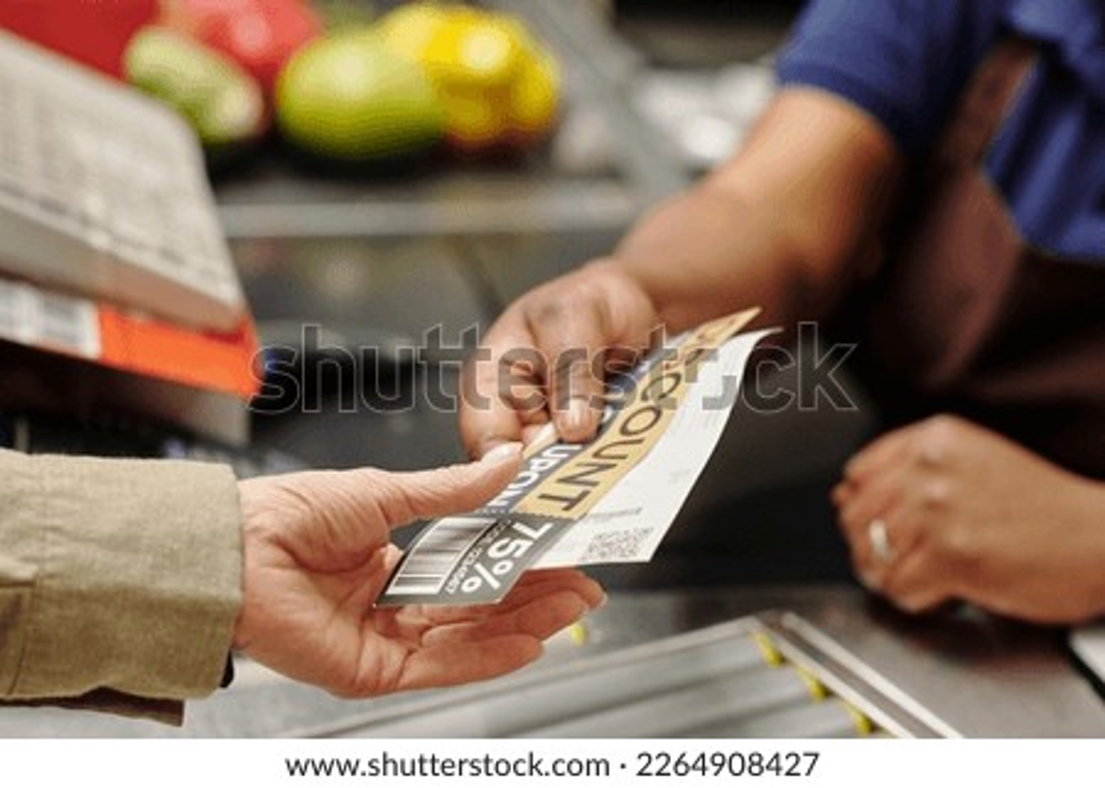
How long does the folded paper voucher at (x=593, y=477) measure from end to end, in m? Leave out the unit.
0.19
